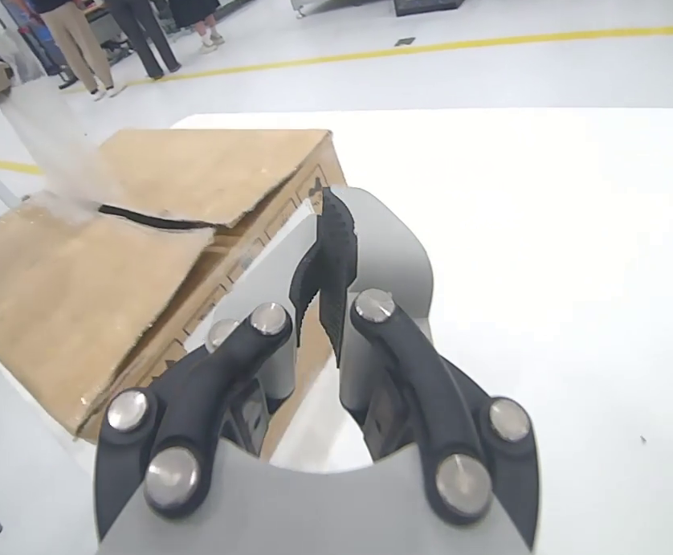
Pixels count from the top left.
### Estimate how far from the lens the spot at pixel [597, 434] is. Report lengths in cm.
The distance from the camera to the spot at pixel [597, 434] is 25.7 cm.

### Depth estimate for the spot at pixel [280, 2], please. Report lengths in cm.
In this image, the depth of the spot at pixel [280, 2] is roughly 392.6 cm.

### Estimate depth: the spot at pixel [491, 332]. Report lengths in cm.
The range from the camera to the spot at pixel [491, 332] is 32.0 cm.

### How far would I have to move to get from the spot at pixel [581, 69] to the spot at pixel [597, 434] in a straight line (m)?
Between the spot at pixel [581, 69] and the spot at pixel [597, 434], the distance is 1.890 m.

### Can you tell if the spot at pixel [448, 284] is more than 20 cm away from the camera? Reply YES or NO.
YES

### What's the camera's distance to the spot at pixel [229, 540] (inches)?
The camera is separated from the spot at pixel [229, 540] by 2.3 in.

